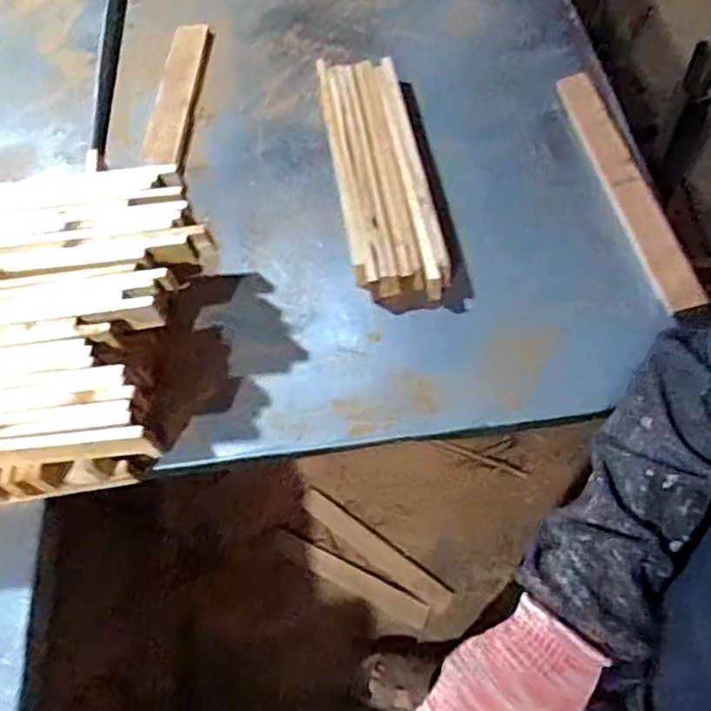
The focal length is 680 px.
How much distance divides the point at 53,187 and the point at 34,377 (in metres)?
0.368

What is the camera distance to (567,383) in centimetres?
92.1

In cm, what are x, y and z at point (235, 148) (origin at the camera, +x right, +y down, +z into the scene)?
(-21.8, -37.9, 123.5)

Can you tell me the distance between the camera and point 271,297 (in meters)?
1.033

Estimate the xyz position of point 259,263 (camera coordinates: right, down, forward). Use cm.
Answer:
(-15.1, -14.4, 106.3)

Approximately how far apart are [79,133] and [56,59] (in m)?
0.258

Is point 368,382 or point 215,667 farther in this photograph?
point 215,667

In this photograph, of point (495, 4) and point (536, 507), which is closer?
point (495, 4)

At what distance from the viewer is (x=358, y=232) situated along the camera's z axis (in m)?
1.015

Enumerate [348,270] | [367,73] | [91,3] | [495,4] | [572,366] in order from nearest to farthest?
[572,366]
[348,270]
[367,73]
[495,4]
[91,3]

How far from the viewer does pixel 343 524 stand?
149.0 centimetres

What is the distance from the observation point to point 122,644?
134.0cm

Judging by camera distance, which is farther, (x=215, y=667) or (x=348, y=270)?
(x=215, y=667)

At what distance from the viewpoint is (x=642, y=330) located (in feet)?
3.127

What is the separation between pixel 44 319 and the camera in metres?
0.851

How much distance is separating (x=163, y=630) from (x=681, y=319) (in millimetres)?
1128

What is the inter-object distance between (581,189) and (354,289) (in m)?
0.420

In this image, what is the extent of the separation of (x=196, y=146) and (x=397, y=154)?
1.207 feet

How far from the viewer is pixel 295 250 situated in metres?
1.085

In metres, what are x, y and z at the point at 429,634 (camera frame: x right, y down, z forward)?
(0.151, 0.567, 1.372)

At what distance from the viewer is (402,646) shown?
1.386 m

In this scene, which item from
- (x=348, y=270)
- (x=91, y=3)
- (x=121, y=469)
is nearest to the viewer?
(x=121, y=469)

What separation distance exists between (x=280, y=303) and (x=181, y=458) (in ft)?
0.908
